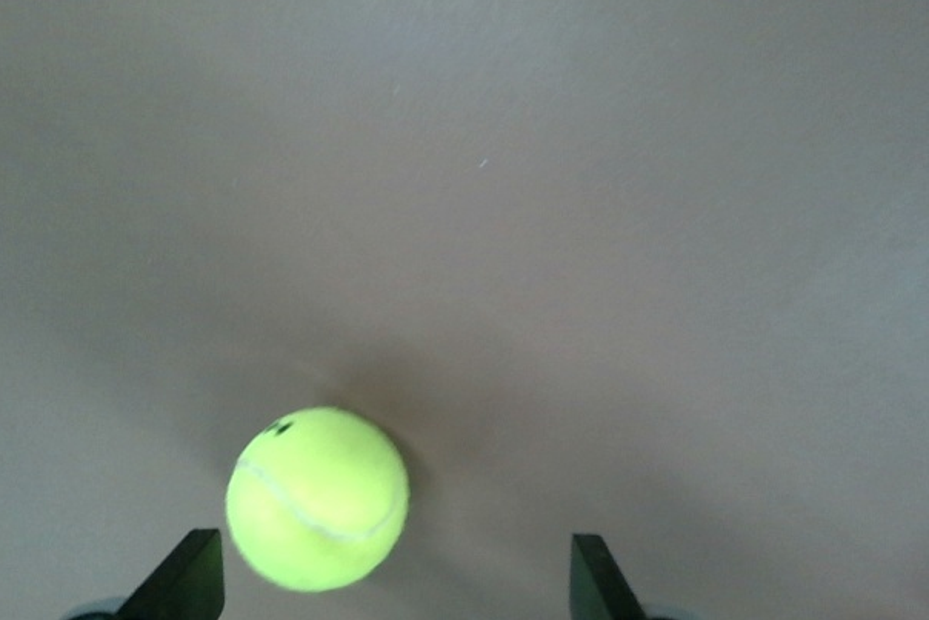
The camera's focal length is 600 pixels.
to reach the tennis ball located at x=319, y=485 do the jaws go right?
no
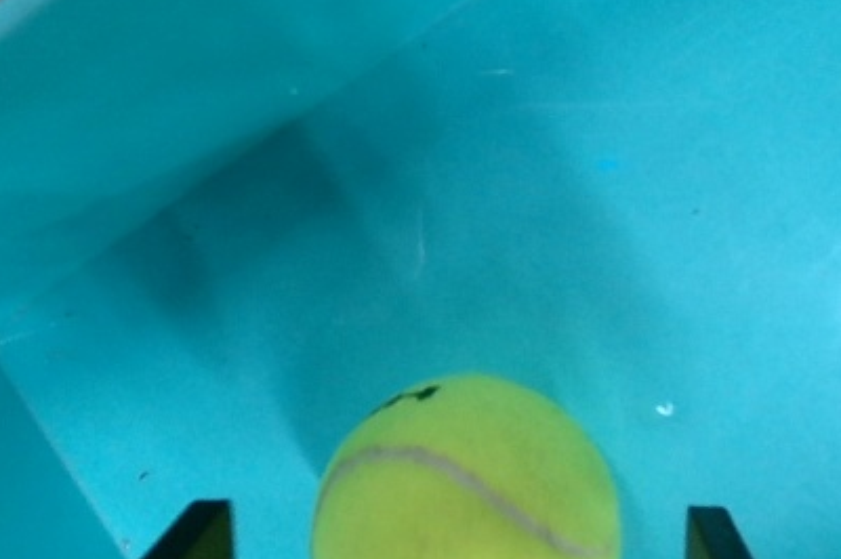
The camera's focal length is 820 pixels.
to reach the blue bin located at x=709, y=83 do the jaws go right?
yes
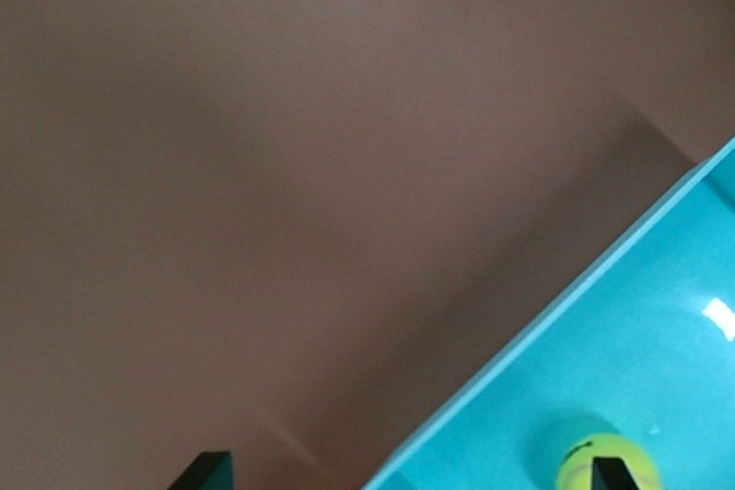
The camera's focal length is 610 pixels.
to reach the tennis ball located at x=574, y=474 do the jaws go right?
yes
